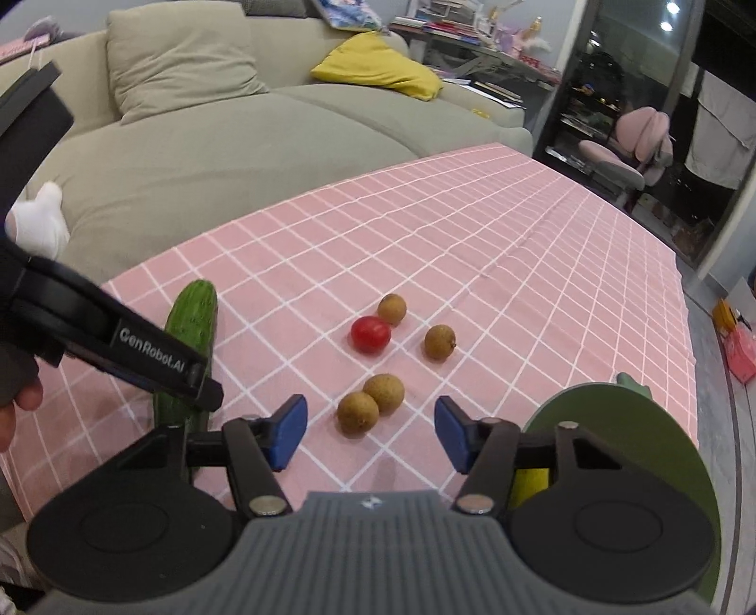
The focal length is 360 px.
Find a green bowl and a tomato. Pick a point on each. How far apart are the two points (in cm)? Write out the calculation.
Green bowl: pixel (610, 412), depth ≈ 18.8 cm
Tomato: pixel (370, 334), depth ≈ 26.0 cm
Difference across the image ≈ 16.5 cm
Depth difference = 26.0 - 18.8 = 7.2 cm
Distance = sqrt(difference across the image^2 + depth difference^2) = sqrt(16.5^2 + 7.2^2) = 18.0 cm
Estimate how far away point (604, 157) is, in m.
1.54
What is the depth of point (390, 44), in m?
1.22
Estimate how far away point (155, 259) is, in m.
0.30
